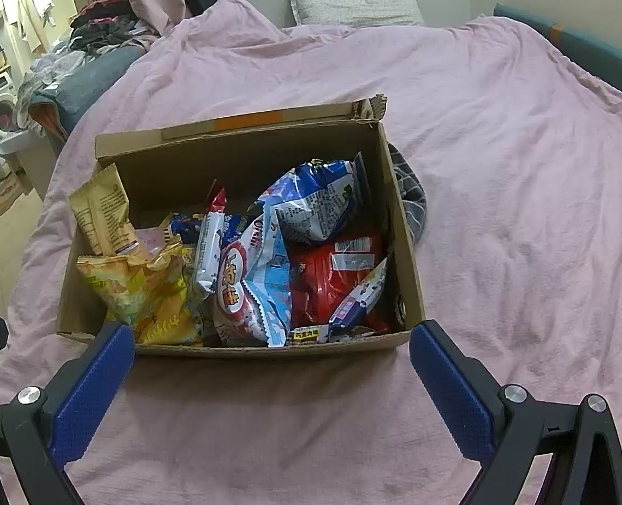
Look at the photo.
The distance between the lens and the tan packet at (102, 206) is 25.0 centimetres.
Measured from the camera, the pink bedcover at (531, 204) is 37.5 centimetres away.
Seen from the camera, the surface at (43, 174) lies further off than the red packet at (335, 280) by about 46.3 centimetres.
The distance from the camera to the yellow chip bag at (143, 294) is 21.3 centimetres.
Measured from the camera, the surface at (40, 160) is 70.2 centimetres away.
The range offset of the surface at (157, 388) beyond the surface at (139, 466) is 5.4 centimetres.
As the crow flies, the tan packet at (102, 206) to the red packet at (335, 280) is 21.1 centimetres.
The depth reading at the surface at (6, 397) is 22.5 centimetres.
